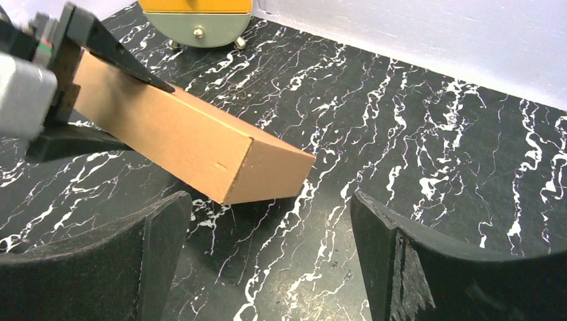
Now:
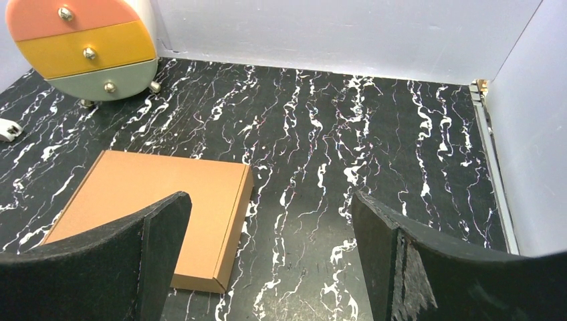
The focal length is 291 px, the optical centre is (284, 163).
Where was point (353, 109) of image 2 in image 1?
[446, 115]
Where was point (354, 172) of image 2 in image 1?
[432, 184]
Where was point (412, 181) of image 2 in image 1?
[500, 214]
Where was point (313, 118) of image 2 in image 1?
[397, 114]
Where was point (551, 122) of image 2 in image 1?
out of view
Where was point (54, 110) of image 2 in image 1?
[143, 44]
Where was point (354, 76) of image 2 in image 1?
[455, 80]
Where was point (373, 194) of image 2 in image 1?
[448, 215]
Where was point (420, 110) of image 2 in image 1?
[529, 136]
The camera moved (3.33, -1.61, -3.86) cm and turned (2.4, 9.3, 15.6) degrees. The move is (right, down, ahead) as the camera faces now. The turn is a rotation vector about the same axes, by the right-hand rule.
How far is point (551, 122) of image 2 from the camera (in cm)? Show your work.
Match in image 1: out of view, so can't triangulate
Depth ≈ 43.4 cm
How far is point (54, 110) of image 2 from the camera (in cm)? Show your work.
Match in image 1: (143, 44)
Lens distortion: small
Without the rotation = (143, 44) rotated by (-2.4, -9.3, -15.6) degrees = (53, 99)
Disparity in y = 99 - 110 = -11 px
Pixels from centre = 99 - 163 = -64 px
Depth = (focal length × move down - pixels from centre × move ahead) / disparity = (291 × (-1.61) - (-64) × (-3.86)) / (-11) = (-468.51 - 247.04) / (-11) = -715.55 / (-11) = 65.0 cm
